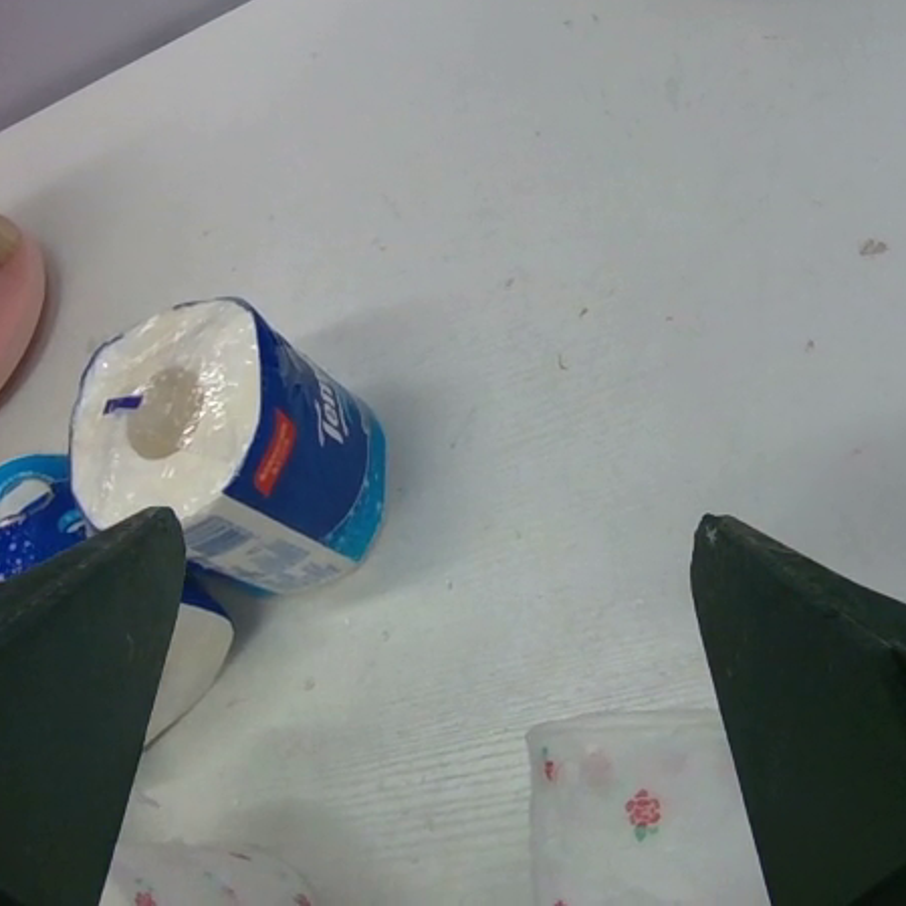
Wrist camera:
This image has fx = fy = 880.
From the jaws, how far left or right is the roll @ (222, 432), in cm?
Best guess: 8.6 centimeters to the left.
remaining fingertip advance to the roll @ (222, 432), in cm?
The roll @ (222, 432): 13.5 centimeters.
